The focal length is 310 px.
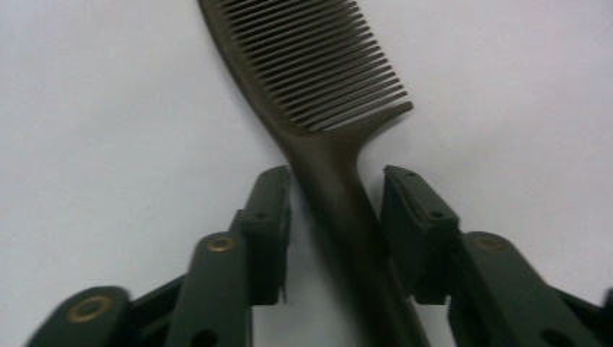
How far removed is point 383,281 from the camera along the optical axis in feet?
0.267

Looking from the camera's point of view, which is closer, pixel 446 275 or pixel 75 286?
pixel 446 275

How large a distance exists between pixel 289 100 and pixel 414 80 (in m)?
0.051

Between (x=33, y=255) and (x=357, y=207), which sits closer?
(x=357, y=207)

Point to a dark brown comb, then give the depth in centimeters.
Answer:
(318, 71), 9.3 centimeters

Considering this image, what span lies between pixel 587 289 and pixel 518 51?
8.9 centimetres

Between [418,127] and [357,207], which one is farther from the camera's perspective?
[418,127]

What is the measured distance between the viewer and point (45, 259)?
0.111 m

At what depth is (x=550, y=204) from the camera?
11.2cm

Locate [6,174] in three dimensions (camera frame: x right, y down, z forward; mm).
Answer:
(-109, 0, 113)

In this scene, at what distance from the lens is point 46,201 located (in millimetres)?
112

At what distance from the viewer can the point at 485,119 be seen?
113 mm

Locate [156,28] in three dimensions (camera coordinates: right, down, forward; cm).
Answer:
(-5.6, -5.4, 11.5)

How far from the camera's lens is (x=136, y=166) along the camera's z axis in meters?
0.113

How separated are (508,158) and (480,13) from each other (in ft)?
0.179

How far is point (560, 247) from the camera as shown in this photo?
111mm

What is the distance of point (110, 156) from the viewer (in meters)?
0.113

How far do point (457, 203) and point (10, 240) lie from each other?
161 mm
